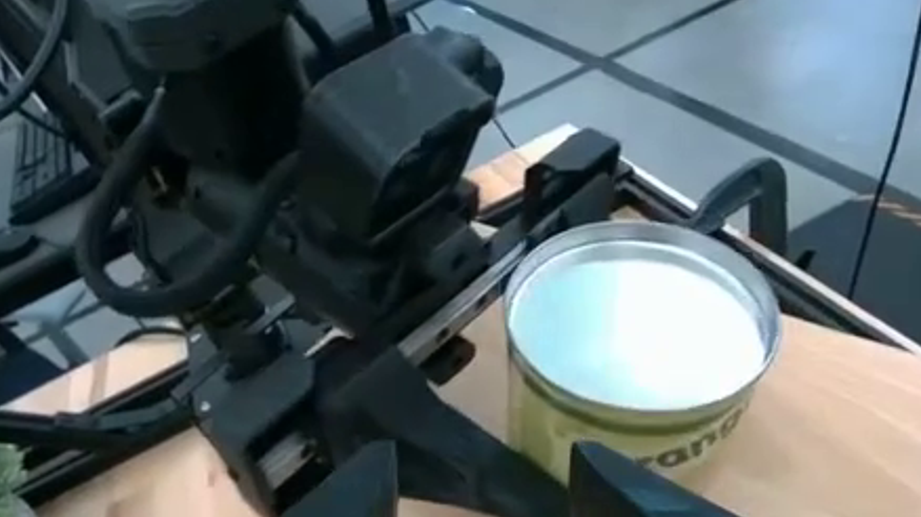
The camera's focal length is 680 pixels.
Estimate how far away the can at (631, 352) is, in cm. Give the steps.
Physical span ≈ 6.9 cm
Edges: (509, 352), (774, 352)
Span in the image = 774 - 509 = 265 px
Depth = focal length * physical span / span in the image = 680 * 6.9 / 265 = 17.7 cm
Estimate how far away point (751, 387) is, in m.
0.17
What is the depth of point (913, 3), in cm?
241.8
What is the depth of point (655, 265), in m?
0.20
